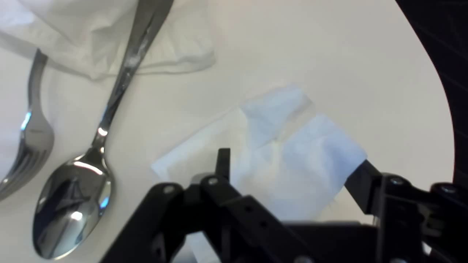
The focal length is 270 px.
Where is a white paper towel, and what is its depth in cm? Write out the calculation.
Pixel: (296, 157)
Endpoints: (215, 121), (314, 216)
Size in the image = sqrt((314 - 215)^2 + (216 - 121)^2) = 137 px
Physical size: about 9.8 cm
Distance from the camera = focal length * physical size / size in the image = 270 * 9.8 / 137 = 19.3 cm
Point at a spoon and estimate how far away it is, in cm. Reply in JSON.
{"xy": [75, 194], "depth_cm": 15.2}
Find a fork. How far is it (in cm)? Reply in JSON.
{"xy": [36, 139], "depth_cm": 15.7}
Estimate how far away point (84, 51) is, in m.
0.151
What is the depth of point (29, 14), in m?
0.135
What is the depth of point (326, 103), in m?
0.196
